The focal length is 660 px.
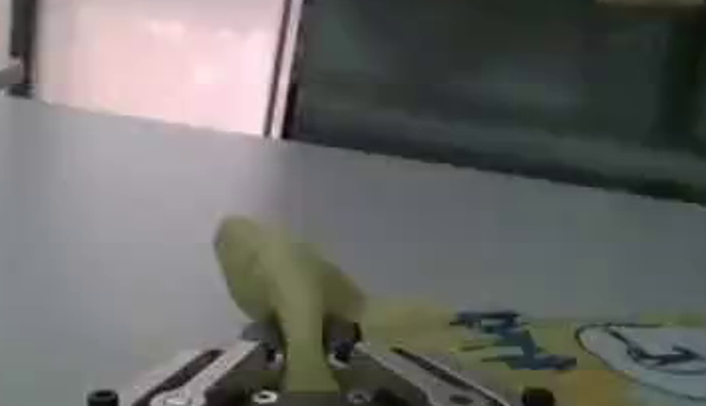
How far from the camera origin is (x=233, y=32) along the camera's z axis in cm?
167.2

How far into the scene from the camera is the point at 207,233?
0.397m

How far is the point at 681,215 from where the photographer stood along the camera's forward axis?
67.2 cm

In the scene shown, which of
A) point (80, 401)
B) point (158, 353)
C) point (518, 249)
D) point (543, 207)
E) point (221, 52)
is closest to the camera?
point (80, 401)

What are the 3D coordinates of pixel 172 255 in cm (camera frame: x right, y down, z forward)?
(-10.2, 3.0, 36.0)

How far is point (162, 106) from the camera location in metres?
1.717

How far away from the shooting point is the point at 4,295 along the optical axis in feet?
0.930

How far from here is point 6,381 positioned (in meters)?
0.233

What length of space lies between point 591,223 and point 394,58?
1026 mm

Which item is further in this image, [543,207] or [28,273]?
[543,207]

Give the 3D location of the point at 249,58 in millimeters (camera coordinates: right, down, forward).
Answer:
(-275, -380, 1695)

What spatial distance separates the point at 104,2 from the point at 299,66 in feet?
2.798

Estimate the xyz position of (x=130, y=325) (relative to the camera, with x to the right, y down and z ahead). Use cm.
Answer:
(-10.0, 5.5, 28.6)

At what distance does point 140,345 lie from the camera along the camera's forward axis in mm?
275

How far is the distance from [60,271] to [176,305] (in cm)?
6.3

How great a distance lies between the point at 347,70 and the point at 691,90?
780 millimetres

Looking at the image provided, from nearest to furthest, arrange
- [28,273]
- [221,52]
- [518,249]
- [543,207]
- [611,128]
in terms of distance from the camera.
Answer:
[28,273]
[518,249]
[543,207]
[611,128]
[221,52]

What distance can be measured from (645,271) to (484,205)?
129mm

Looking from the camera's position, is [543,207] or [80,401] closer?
[80,401]

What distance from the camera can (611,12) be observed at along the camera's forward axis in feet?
5.159

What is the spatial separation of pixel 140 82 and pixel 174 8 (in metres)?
0.217

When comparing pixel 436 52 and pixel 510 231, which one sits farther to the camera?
pixel 436 52

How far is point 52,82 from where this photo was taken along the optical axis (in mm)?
1670
